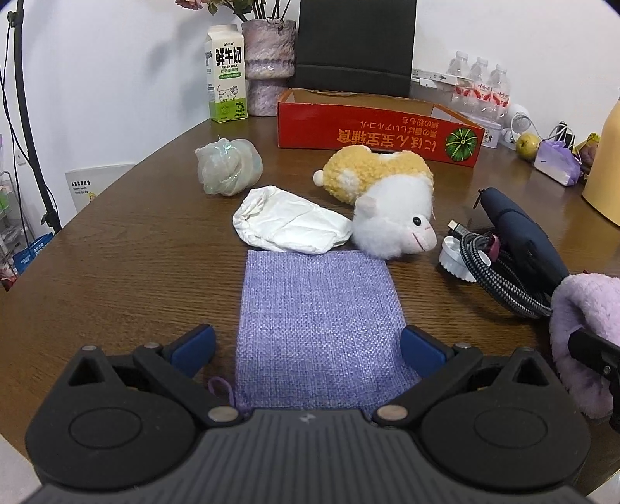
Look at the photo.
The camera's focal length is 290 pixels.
Please compute the straight-line distance between the woven lilac pouch near (318, 321) and the yellow-and-white plush toy near (387, 202).
[1] 22 mm
[2] 46 mm
[3] 96 mm
[3] 96 mm
how far apart the dark brown wood-grain table near (128, 264) and the spot at pixel (180, 228)
[1] 18 mm
[2] 60 mm
[3] 33 mm
[2] 60 mm
Is the woven lilac pouch near (318, 321) at a shallower depth than the dark brown wood-grain table near (128, 264)?
[1] Yes
[2] No
[1] Yes
If you measured from the camera, how much farther would the spot at pixel (83, 281) be than the spot at pixel (82, 367)?
[1] 223 mm
[2] 116 mm
[3] 60 mm
[4] 428 mm
[2] 116 mm
What distance is the yellow-and-white plush toy near (387, 202) from the camera at?
[1] 195 mm
[2] 99 mm
[1] 195 mm
Guess how far the spot at pixel (426, 177) is from the lens.
[1] 221 mm
[2] 332 mm
[1] 221 mm
What's the range from the camera to the spot at pixel (328, 367)?
[1] 140 mm
[2] 369 mm
[3] 227 mm
[4] 86 mm
[1] 140 mm
Camera-to-spot at pixel (508, 174) range?
[1] 714 mm
[2] 416 mm
[2] 416 mm
